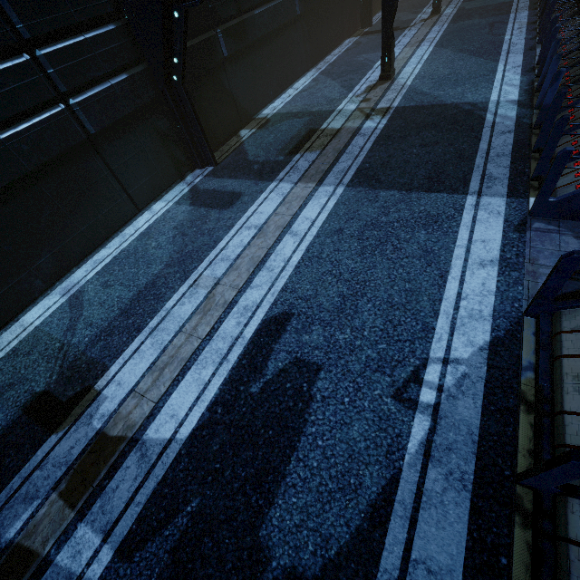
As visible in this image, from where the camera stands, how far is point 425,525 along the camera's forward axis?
309 cm

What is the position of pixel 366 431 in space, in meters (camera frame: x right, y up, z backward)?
(1.00, -1.85, -3.78)

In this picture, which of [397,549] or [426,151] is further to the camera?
[426,151]

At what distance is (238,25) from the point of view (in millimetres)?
10516

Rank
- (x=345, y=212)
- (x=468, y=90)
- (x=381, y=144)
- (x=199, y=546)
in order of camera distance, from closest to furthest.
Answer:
(x=199, y=546) < (x=345, y=212) < (x=381, y=144) < (x=468, y=90)

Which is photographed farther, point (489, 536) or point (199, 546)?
point (199, 546)

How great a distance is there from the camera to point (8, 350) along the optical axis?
626cm

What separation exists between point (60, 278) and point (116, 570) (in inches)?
270

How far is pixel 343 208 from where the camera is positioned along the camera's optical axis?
6.99m

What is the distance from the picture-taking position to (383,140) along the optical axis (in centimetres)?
878

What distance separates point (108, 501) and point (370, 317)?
458 cm

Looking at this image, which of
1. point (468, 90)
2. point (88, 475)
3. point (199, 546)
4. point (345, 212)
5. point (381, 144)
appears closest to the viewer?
point (199, 546)

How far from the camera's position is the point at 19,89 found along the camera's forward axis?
5.96 meters

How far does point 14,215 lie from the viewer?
650 centimetres

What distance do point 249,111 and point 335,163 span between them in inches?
243

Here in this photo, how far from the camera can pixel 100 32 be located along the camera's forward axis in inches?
273

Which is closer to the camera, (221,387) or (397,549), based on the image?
(397,549)

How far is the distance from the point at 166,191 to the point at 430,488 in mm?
10185

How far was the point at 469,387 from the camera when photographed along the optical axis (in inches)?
152

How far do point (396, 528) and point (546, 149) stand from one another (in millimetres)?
7033

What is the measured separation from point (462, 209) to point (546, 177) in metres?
1.38

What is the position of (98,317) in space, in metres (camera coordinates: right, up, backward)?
(-4.18, -0.60, -6.33)

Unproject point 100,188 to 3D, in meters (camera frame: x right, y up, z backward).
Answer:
(-5.17, 2.78, -7.90)
